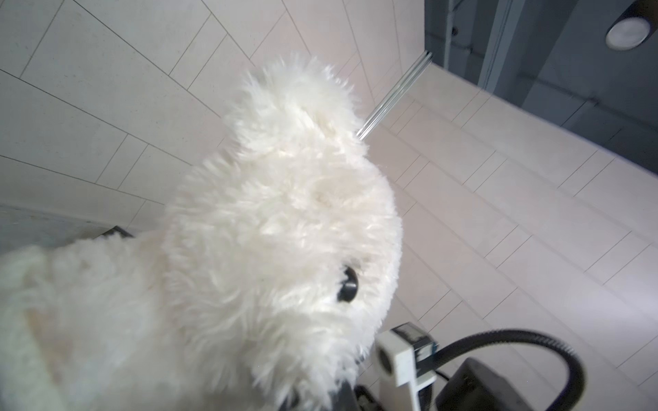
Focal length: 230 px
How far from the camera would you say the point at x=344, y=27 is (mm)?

roughly 603 mm

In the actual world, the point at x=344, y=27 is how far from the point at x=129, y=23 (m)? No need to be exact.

roughly 0.45 m

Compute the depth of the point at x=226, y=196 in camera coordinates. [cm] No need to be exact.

roughly 8 cm

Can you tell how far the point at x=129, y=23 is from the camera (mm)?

roughly 363 mm

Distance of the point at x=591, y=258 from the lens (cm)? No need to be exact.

roughly 59 cm

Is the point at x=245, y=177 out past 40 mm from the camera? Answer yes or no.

yes

